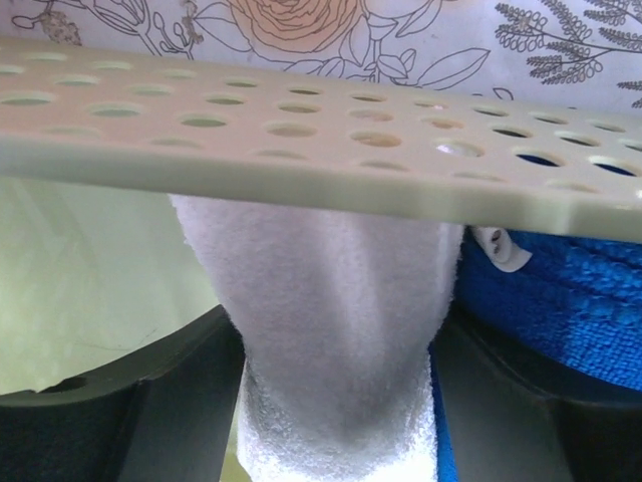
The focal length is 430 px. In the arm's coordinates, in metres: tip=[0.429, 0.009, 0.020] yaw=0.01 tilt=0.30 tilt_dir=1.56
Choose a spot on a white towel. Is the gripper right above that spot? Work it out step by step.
White towel: pixel (341, 404)
Spot straight below the gripper: (340, 301)
Gap right in the picture ≈ 0.000 m
Gap up in the picture ≈ -0.004 m
Picture right, in the arm's axes = (cos(yaw), sin(yaw)) = (cos(0.01), sin(0.01)) = (1.000, 0.010)
Picture up, in the arm's axes = (-sin(yaw), cos(yaw)) = (-0.010, 1.000)
Move = gap right · picture right + gap up · picture up = 0.000 · (1.000, 0.010) + (-0.004) · (-0.010, 1.000) = (0.000, -0.004) m
Target = tip + move = (0.429, 0.009) + (0.000, -0.004) = (0.429, 0.005) m
Distance to move = √(0.000² + (-0.004)²) = 0.004 m
Lined up (within 0.02 m)? 0.004 < 0.02, so yes
